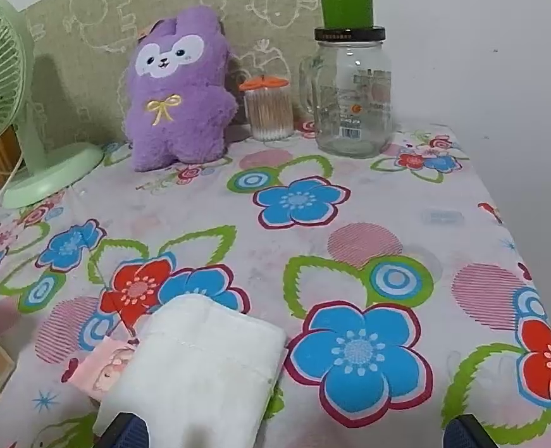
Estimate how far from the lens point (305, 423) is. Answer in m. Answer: about 0.166 metres
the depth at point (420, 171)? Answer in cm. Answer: about 37.6 centimetres
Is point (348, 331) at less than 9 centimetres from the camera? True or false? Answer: false
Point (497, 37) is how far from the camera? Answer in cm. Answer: about 42.8 centimetres
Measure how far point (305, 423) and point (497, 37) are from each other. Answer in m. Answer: about 0.529 metres
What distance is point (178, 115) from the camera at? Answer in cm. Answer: about 42.6 centimetres
